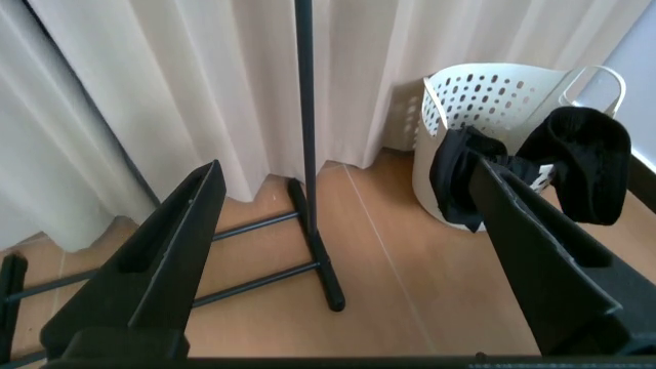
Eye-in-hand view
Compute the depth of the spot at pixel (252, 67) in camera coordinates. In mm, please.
726 mm
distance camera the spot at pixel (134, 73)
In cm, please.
61.6 cm
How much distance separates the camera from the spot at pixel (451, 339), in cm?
76.8 cm
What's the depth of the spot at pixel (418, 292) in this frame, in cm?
83.5 cm
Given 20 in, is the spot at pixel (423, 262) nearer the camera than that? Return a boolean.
false
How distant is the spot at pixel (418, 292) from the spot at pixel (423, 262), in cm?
8.4 cm
